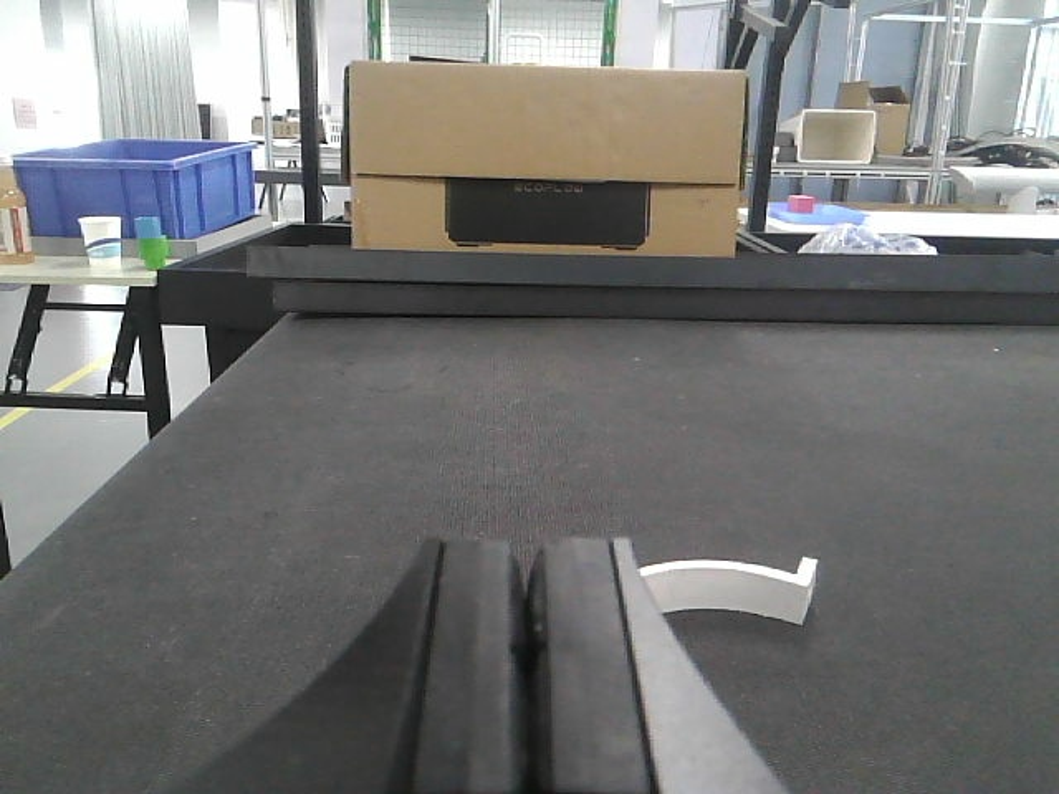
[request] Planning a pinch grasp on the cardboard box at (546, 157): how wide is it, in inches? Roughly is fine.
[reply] About 8 inches, judging by the image.
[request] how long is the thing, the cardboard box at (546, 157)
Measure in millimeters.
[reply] I'd say 457 millimeters.
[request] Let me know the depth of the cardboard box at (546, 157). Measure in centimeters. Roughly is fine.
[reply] 94 centimeters from the camera.
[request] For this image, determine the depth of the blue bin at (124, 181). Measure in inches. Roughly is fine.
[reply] 56 inches or so.
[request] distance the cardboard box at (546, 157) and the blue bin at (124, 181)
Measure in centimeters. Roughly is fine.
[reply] My estimate is 87 centimeters.
